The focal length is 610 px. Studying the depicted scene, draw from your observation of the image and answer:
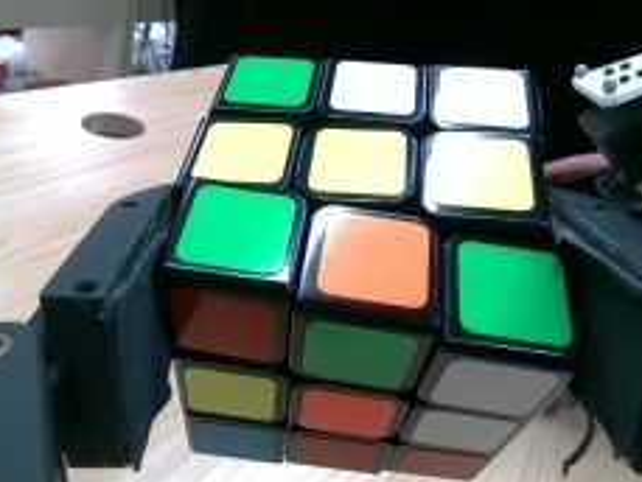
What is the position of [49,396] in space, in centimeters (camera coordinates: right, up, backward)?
(-2.8, -1.6, -6.2)

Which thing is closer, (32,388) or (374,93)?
(32,388)

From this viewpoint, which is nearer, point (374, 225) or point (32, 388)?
point (32, 388)

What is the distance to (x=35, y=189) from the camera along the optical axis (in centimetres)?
36.9

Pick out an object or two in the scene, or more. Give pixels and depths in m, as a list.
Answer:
- glossy plastic multicoloured puzzle cube (360, 270): 0.085 m

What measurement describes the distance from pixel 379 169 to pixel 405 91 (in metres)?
0.023

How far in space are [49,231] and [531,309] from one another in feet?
1.023

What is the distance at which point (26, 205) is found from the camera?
351mm

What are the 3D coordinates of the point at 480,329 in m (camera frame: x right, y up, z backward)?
(0.021, -0.011, -0.081)

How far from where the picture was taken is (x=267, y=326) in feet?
0.289

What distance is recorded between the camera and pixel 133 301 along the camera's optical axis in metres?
0.077

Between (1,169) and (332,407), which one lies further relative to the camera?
(1,169)

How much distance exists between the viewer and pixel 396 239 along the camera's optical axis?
8.7 centimetres

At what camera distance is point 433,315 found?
0.264 ft

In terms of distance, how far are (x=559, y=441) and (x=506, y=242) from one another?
0.242 metres

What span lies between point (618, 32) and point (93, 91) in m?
0.798

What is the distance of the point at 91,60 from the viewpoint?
1.910 meters

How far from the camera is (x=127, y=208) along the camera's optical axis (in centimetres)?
9.3
